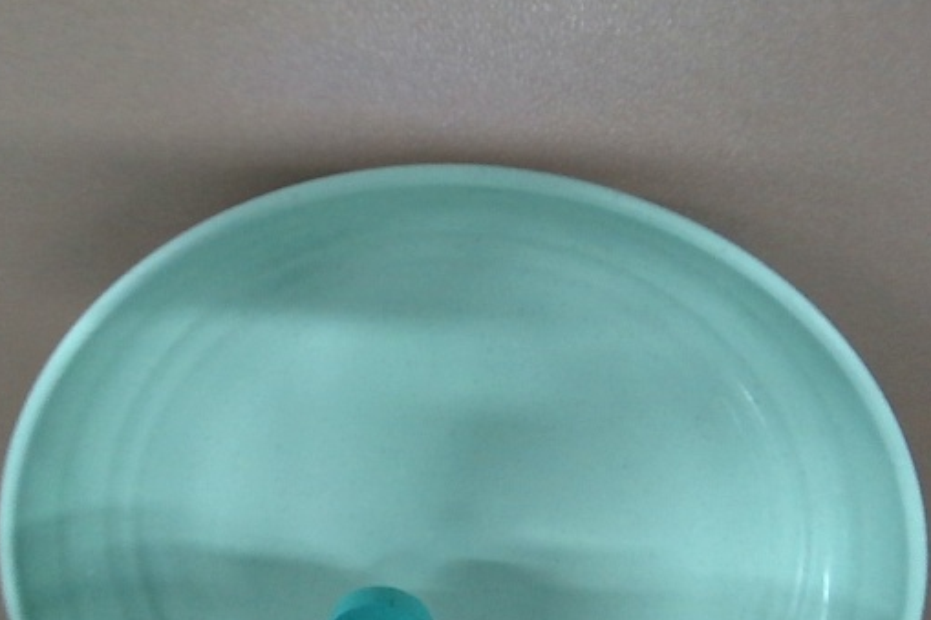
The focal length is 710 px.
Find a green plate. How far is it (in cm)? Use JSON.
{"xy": [196, 410], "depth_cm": 16.0}
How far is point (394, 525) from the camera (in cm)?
17.0
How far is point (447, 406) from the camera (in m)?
0.16
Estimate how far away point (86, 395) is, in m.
0.15
